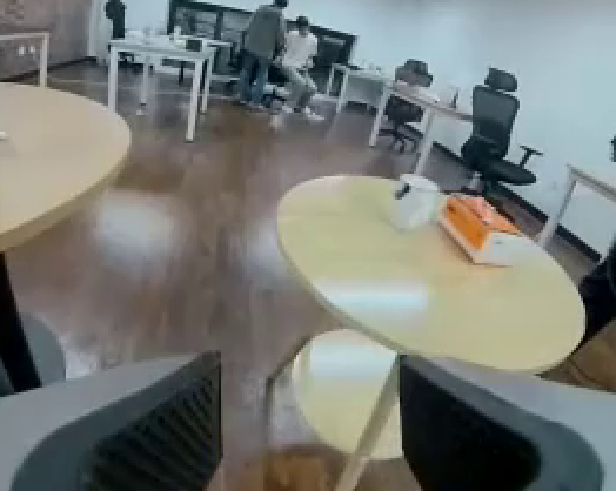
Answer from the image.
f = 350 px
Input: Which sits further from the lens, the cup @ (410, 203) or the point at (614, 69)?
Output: That would be the point at (614, 69).
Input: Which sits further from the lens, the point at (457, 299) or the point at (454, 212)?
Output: The farther one is the point at (454, 212).
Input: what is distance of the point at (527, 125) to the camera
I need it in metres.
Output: About 3.17 m from the camera.
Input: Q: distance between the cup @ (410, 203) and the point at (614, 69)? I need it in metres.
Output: That's roughly 3.06 m.
